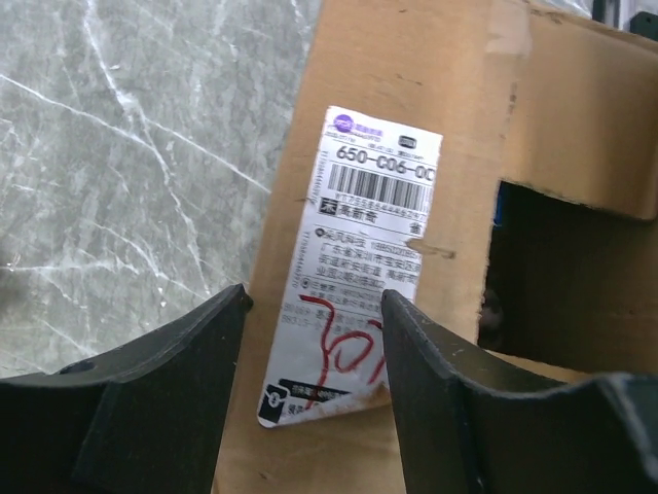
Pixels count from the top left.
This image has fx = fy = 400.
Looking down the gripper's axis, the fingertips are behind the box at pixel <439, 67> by 9.0 cm.
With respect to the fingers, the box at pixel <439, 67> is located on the right.
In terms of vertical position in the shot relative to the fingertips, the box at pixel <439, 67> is further up.
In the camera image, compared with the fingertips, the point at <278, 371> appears lower.
